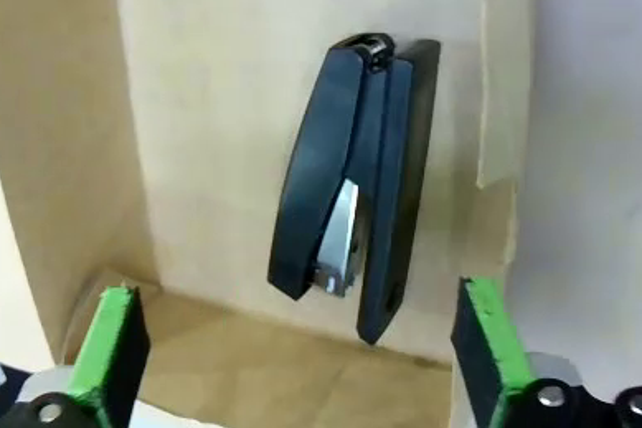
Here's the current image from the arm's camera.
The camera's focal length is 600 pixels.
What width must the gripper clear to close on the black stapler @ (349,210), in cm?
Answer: 5.1 centimetres.
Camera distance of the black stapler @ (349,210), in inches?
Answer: 9.0 inches.
